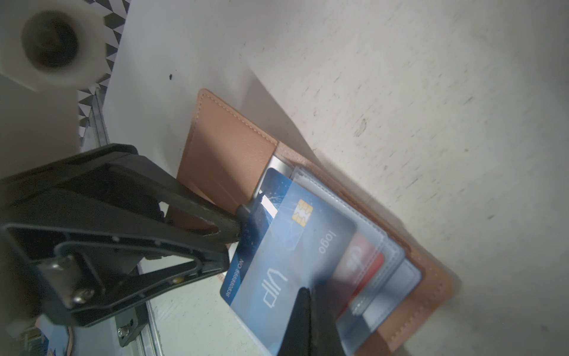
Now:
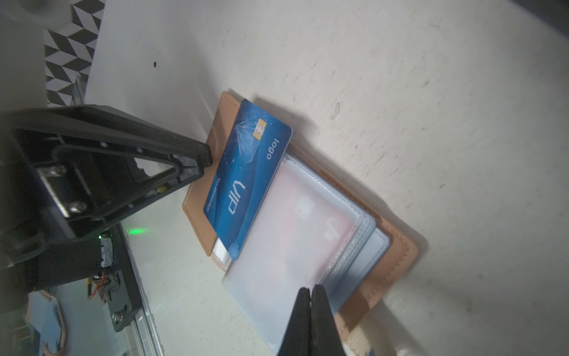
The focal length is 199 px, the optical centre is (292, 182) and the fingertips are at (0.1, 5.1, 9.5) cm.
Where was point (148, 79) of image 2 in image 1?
[163, 94]
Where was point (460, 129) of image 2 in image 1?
[514, 152]
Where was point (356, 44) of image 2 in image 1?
[386, 56]
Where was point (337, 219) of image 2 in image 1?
[361, 248]
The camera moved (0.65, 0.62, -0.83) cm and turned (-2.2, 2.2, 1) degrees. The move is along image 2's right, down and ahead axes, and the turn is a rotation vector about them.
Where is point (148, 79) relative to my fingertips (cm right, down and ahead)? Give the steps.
In image 1: (163, 94)
Lens distortion: small
Corrected for the turn = (163, 94) rotated by (2.2, -2.2, -1) degrees = (148, 85)
Parallax in y = 85 - 79 = 6 px, too small to triangulate
Estimated depth ≈ 21.9 cm
Right of the camera ≈ -15.9 cm
Down from the camera ≈ -10.6 cm
From the fingertips = (right, down, depth) - fingertips = (-15.9, -10.6, 21.9) - (0.1, 5.1, 9.5) = (-16.0, -15.7, 12.4) cm
Would the fingertips close on that exact spot? no
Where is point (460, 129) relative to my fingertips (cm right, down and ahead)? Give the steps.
In image 1: (514, 152)
Lens distortion: small
Corrected for the turn = (514, 152) rotated by (2.2, -2.2, -1) degrees = (498, 142)
Parallax in x = 498 - 460 = 38 px
Pixels from centre = 498 - 292 = 206 px
Depth = (focal length * move right - pixels from centre * move ahead) / parallax = (199 * 0.65 - 206 * (-0.83)) / 38 = (129.35 - (-170.98)) / 38 = 300.33 / 38 = 7.9 cm
Right of the camera = (x - centre x) * depth / focal length = (460 - 292) * 7.9 / 199 = 6.7 cm
Down from the camera = (y - centre y) * depth / focal length = (129 - 182) * 7.9 / 199 = -2.1 cm
From the fingertips = (right, down, depth) - fingertips = (6.7, -2.1, 7.9) - (0.1, 5.1, 9.5) = (6.6, -7.2, -1.6) cm
Would the fingertips close on that exact spot? no
